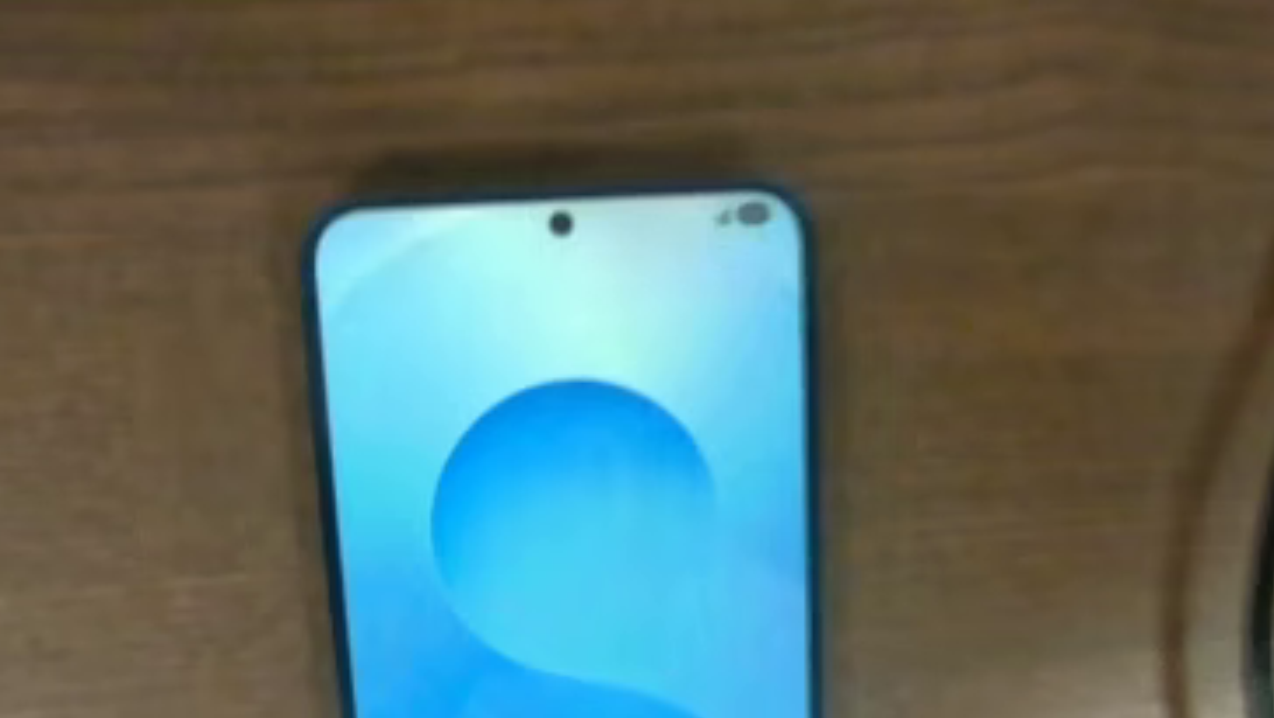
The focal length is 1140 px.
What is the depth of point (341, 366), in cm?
16.5
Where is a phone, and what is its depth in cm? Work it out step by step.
Pixel: (561, 337)
Edge pixels: (341, 671), (817, 660)
Apparent span = √((817 - 341)² + (671 - 660)²) = 476 px
True span ≈ 7.5 cm
Depth = focal length × true span / apparent span = 1140 × 7.5 / 476 = 18.0 cm
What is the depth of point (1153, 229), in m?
0.186
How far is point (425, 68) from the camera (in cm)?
16.8
